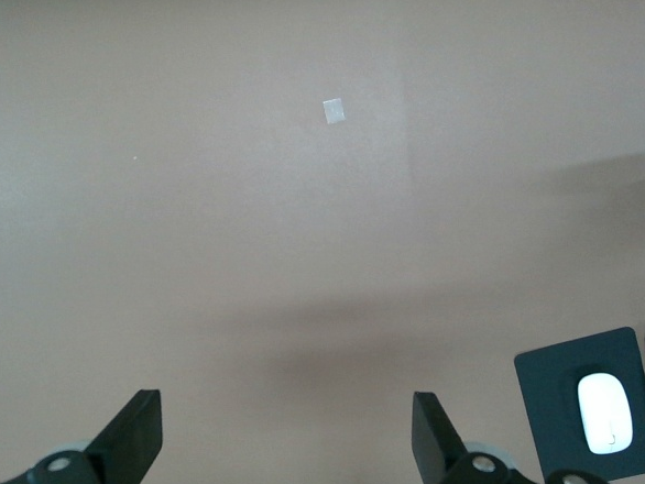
Question: Estimate the true distance between the point at (513,312) and the point at (143,329). (in cm) No need to be exact. Number only.
Answer: 52

Question: What depth does the camera see the point at (188,263) at (cm)? No need to be exact. Number only.
Answer: 59

Question: the depth at the point at (513,312) (cm)? No need to be exact. Number only.
Answer: 58

Question: the camera and the point at (143,329) less than 100cm apart? Reply YES or NO.
Answer: YES

Question: Using depth, how far is the point at (569,31) from the point at (188,263) (cm)? No need to be exact. Number only.
Answer: 58

Question: What depth does the camera see the point at (598,67) at (cm)? No need to be exact. Number only.
Answer: 54

Question: Work out how far the point at (370,78) is from the point at (598,67). (in cm) No need to be exact. Number only.
Answer: 29

Question: How far away from the viewer does the point at (370,78) sit (cm)? No need to be exact. Number only.
Answer: 56

